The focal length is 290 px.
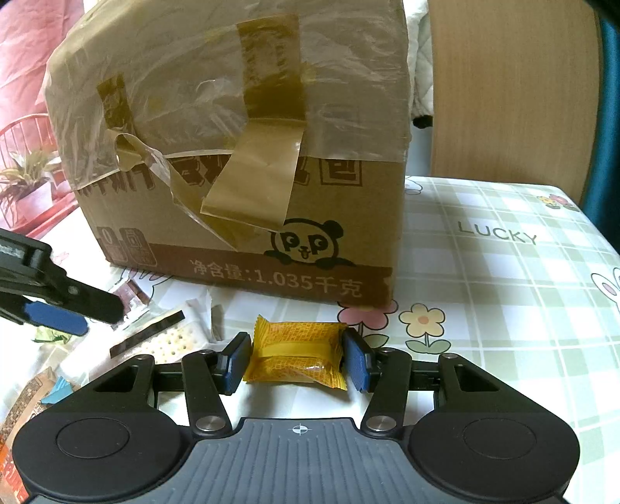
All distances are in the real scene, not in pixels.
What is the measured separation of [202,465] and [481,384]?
0.077m

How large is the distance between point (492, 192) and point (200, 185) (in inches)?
13.28

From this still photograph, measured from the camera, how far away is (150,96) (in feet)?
0.415

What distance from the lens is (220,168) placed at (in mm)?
149

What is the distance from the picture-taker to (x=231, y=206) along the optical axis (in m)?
0.095

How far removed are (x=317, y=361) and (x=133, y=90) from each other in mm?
181

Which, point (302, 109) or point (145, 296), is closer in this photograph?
point (302, 109)

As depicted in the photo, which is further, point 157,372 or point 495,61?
point 495,61

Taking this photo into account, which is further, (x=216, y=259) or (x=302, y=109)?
(x=216, y=259)

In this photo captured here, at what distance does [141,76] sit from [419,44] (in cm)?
64.2

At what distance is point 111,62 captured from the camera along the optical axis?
11.3cm

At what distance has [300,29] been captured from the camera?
9.1cm

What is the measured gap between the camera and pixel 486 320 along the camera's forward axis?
161 mm

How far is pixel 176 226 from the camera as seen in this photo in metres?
0.192

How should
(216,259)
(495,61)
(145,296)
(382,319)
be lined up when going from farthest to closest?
(495,61) → (145,296) → (216,259) → (382,319)

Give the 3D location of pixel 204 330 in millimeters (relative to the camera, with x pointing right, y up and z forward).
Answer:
(-61, -38, 176)

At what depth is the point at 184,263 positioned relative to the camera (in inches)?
8.53

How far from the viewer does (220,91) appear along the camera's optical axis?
0.118 metres

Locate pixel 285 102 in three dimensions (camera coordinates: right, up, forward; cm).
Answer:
(-0.7, 7.6, 11.5)

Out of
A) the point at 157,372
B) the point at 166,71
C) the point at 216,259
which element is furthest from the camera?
the point at 216,259

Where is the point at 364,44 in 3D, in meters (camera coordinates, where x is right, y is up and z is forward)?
(0.026, 0.093, 0.089)

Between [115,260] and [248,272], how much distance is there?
0.551 feet

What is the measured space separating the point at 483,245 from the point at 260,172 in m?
0.214
